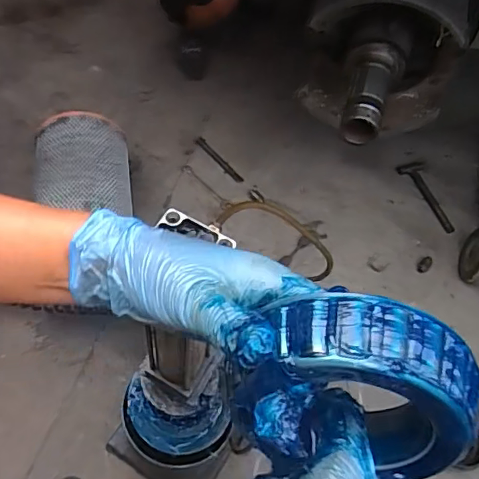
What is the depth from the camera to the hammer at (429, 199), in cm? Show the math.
Edges: (400, 165), (454, 231)
Physical size parallel to the image plane ≈ 29.1 cm
Size in pixels = sqrt((454 - 400)^2 + (231 - 165)^2) = 85 px
Focal length ≈ 510 px
Depth = focal length * physical size / size in pixels = 510 * 29.1 / 85 = 174.6 cm
